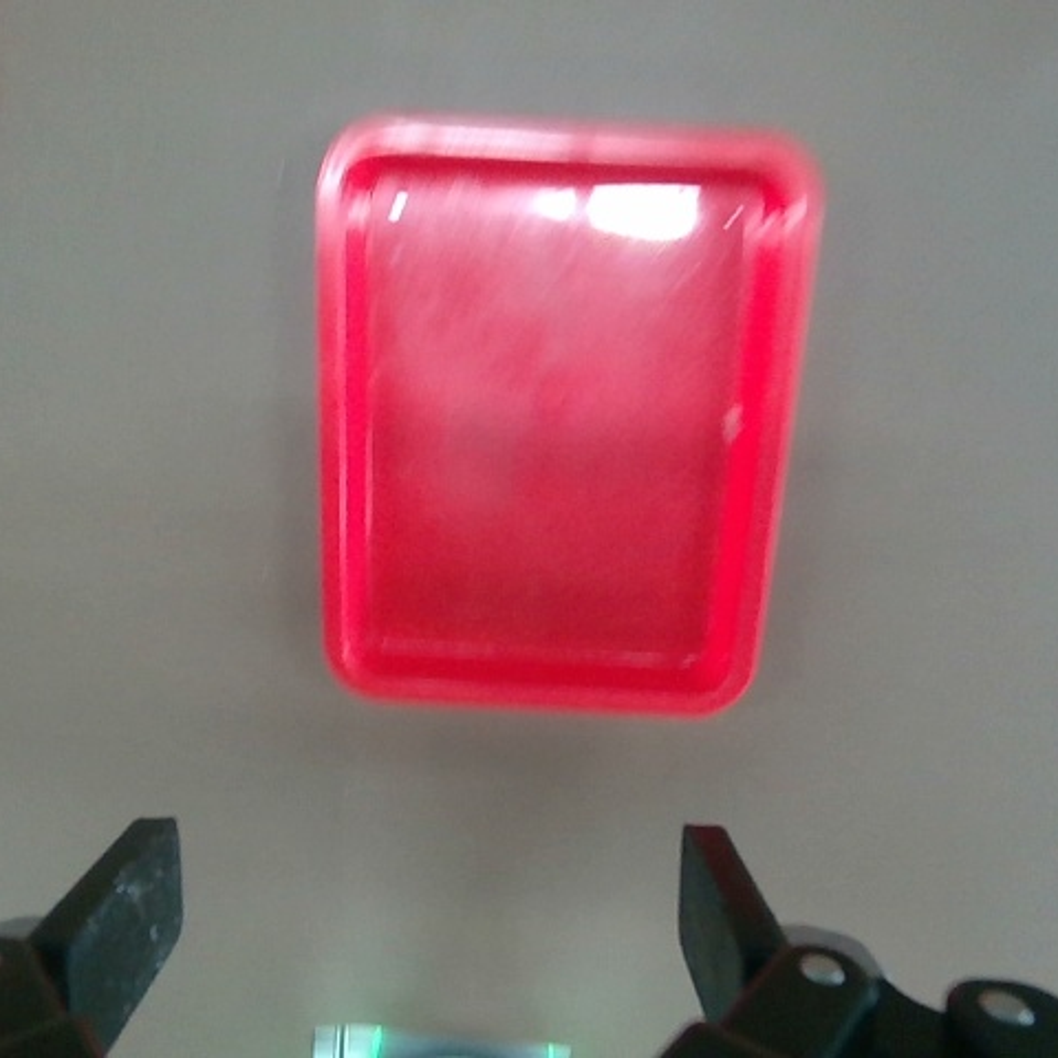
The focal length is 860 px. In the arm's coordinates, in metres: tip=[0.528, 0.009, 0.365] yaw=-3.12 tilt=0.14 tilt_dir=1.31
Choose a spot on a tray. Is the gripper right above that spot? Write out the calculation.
Tray: at (567, 419)
Where the gripper would land: (495, 476)
Gap right in the image ≈ 0.044 m
Gap up in the image ≈ 0.035 m
Image right, in the arm's axes = (cos(yaw), sin(yaw)) = (cos(-3.12), sin(-3.12)) = (-1.000, -0.022)
Image up, in the arm's axes = (-sin(yaw), cos(yaw)) = (0.022, -1.000)
Move = gap right · image right + gap up · image up = 0.044 · (-1.000, -0.022) + 0.035 · (0.022, -1.000) = (-0.043, -0.036) m
New position = tip + move = (0.528, 0.009) + (-0.043, -0.036) = (0.485, -0.027) m
Length of the move = √((-0.043)² + (-0.036)²) = 0.056 m
Lined up (within 0.02 m)? 0.056 ≥ 0.02, so no
